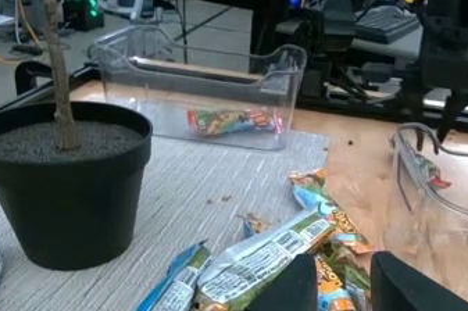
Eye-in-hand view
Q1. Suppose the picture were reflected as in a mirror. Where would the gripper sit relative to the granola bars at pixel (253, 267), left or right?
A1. Left.

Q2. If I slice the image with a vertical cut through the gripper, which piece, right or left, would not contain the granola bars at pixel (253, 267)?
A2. Right.

